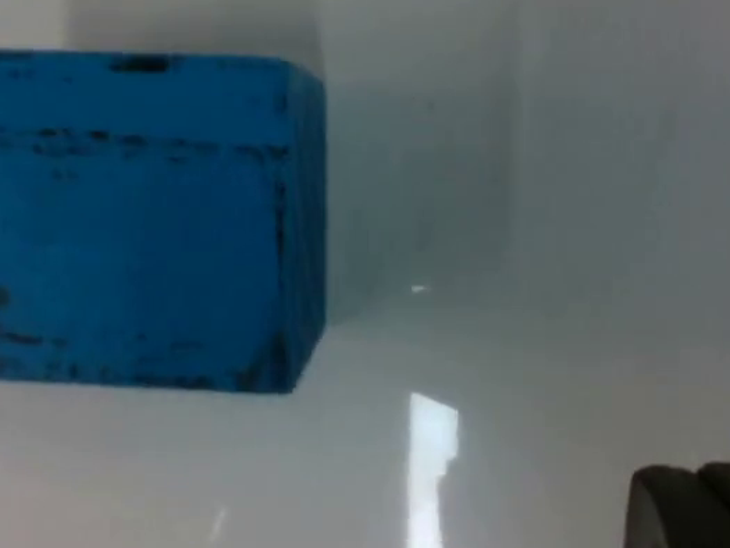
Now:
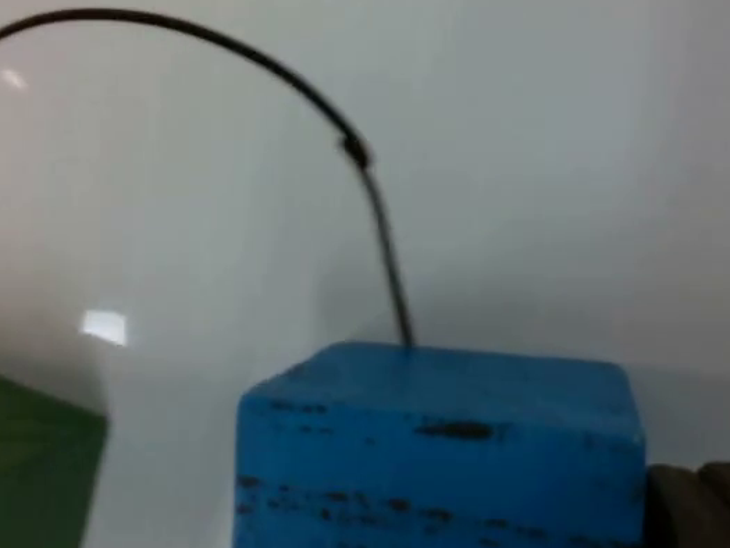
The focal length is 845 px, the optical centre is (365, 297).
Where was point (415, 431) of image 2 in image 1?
moved
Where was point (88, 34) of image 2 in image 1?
out of view
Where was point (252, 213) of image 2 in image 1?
out of view
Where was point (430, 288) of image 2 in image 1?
out of view
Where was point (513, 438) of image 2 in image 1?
moved
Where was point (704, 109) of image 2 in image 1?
out of view
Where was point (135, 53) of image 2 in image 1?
out of view
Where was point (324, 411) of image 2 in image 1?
moved
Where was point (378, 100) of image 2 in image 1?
out of view
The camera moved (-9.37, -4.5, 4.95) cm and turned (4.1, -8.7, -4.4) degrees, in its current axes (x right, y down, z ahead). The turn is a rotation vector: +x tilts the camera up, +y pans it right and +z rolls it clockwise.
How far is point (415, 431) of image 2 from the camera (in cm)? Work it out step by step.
In image 1: it moved, so can't triangulate
Estimated depth ≈ 11.2 cm
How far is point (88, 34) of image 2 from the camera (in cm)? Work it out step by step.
In image 1: out of view, so can't triangulate
Estimated depth ≈ 17.8 cm
